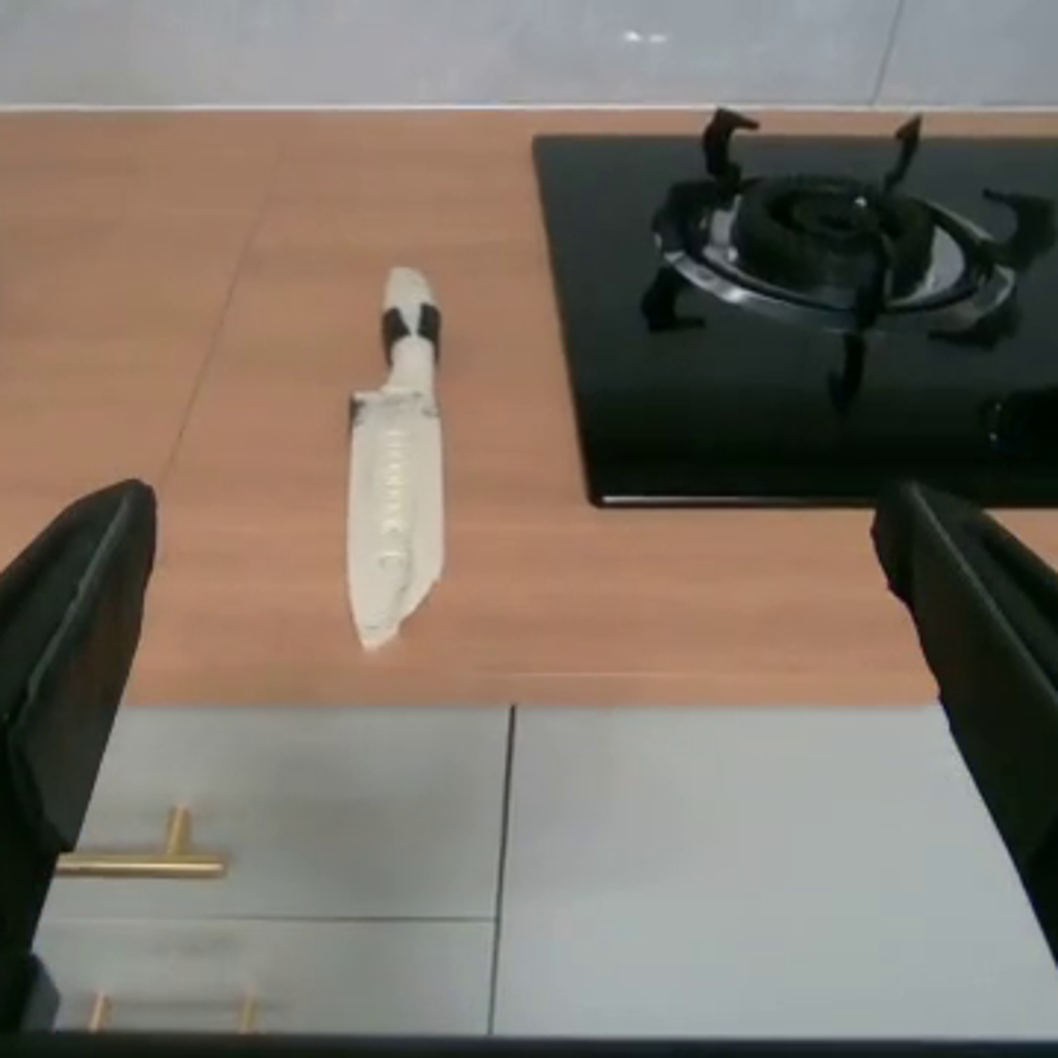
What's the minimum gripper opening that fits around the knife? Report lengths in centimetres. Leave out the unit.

4.1

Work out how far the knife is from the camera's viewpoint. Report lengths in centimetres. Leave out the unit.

41.6

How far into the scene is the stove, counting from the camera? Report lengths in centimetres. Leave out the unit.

49.0

